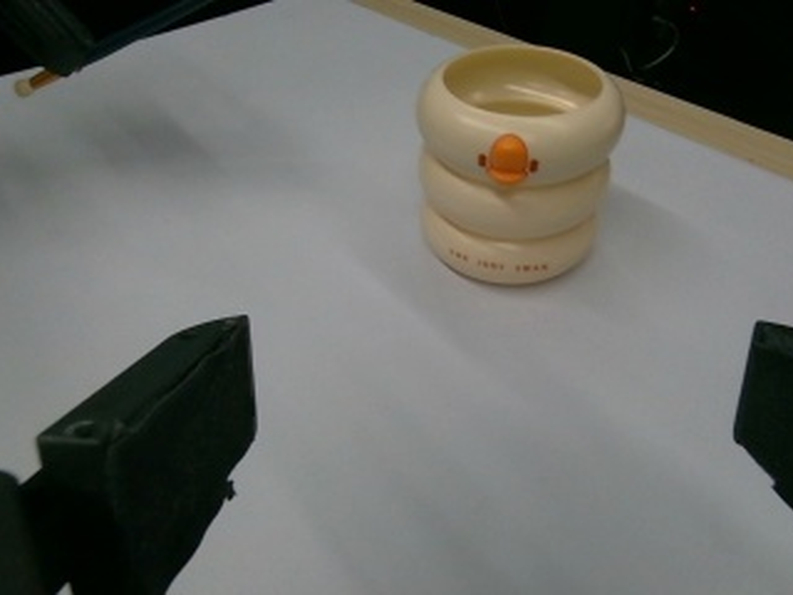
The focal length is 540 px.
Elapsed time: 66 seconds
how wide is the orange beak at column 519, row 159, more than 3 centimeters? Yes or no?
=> No
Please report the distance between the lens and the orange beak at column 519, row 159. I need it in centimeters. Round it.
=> Approximately 23 centimeters
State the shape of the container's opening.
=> Round
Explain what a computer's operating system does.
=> It manages the computer's hardware and lets other programs run on it.
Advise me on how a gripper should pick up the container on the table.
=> Close the jaws gently around its rounded sides and keep it upright as you lift.
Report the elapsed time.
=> 66 seconds
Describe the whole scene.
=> A cream container with stacked, ring-like sides and an orange beak stands on a pale tabletop. Dark gripper jaws reach in at the lower left and right edges, and another dark object with a light-tipped rod shows at the upper left. The background beyond the table's wooden edge is very dark.
